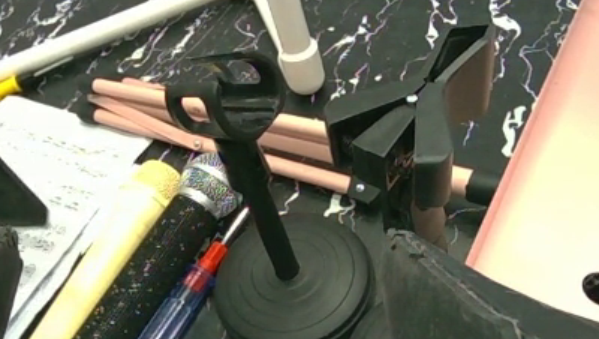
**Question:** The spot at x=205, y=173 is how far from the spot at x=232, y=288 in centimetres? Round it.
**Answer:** 10

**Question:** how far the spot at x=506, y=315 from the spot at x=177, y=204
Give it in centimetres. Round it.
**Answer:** 41

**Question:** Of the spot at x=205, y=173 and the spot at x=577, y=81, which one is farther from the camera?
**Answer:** spot at x=205, y=173

